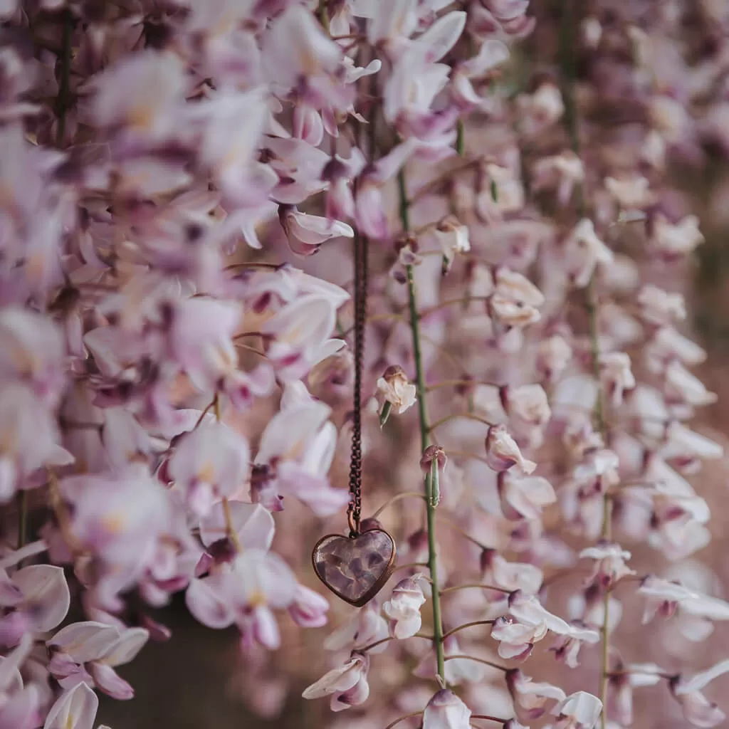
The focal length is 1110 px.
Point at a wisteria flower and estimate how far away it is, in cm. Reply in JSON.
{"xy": [95, 656], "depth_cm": 27.6}
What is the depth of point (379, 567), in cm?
29.0
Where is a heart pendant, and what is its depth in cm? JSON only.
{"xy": [355, 564], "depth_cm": 29.0}
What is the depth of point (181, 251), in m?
0.228
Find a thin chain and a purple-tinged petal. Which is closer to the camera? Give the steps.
Thin chain: pixel (358, 385), depth ≈ 30.6 cm
Purple-tinged petal: pixel (85, 640), depth ≈ 27.4 cm
Compare the depths: 27.4 < 30.6
Closer to the camera: purple-tinged petal
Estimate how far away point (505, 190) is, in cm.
34.5
